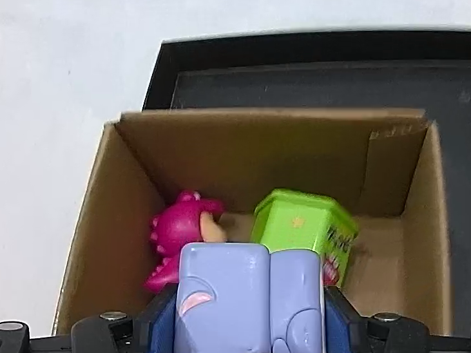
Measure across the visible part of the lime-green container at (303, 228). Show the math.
Real size ≈ 5.1 cm
Opposite edges: (260, 201), (350, 254)
Apparent size = √((350 − 260)² + (254 − 201)²) = 104 px
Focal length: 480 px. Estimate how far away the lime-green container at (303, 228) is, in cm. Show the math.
Distance = focal length × real size / apparent size = 480 × 5.1 / 104 = 23.5 cm
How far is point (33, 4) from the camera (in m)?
0.45
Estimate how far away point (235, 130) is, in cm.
21.2
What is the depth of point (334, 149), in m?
0.21
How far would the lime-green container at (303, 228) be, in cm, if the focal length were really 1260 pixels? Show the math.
Distance = focal length × real size / apparent size = 1260 × 5.1 / 104 = 61.8 cm
